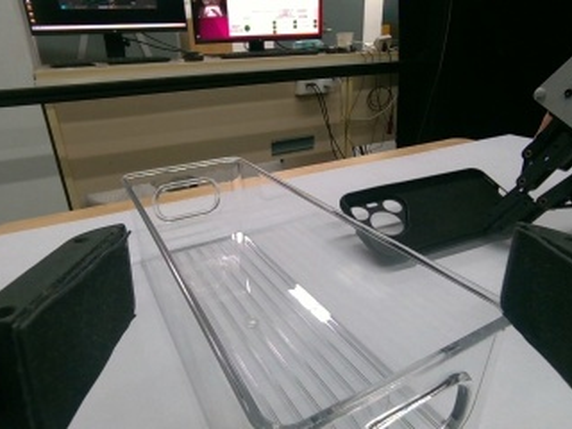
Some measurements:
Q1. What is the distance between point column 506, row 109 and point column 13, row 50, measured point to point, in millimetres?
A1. 1622 mm.

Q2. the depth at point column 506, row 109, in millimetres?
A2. 1412 mm.

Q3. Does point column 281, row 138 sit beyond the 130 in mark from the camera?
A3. No.

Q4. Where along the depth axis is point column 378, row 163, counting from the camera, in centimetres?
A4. 56.0 cm.

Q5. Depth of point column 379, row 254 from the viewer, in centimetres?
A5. 19.1 cm.

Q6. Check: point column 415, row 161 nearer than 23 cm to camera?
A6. No.

